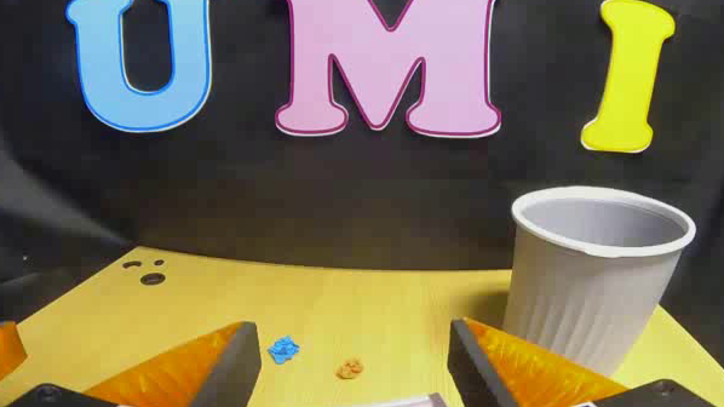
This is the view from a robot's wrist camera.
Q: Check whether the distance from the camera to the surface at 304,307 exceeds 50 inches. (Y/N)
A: N
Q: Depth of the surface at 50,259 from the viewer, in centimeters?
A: 65.7 centimeters
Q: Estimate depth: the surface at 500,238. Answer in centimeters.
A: 67.1 centimeters
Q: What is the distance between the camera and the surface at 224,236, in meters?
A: 0.705 meters
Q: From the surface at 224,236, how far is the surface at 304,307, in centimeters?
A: 22.6 centimeters
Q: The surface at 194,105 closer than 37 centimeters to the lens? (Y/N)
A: N
